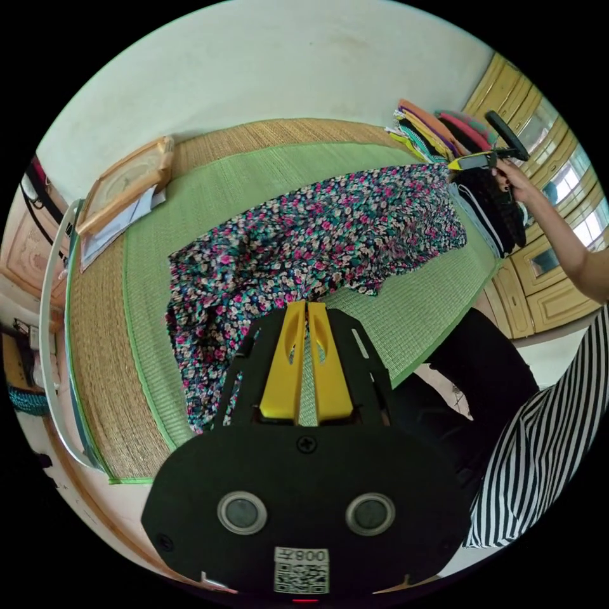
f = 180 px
### What is the depth value of the point at (351, 170)?
377 millimetres

### What is the distance between the camera and the point at (221, 453)?
42 millimetres

### Work out how far the point at (383, 460) is from the camera's viewpoint.
41 millimetres

### Estimate depth: the point at (346, 415).
62 millimetres

### What distance separates the point at (268, 448) from the camera?
45 millimetres

### In this picture, how far from the camera is the point at (192, 434)?
203 millimetres

### Report the depth value at the point at (286, 450).
45 millimetres

### How far apart are the point at (383, 460) and the point at (286, 450) in real space, point to point?
30 millimetres

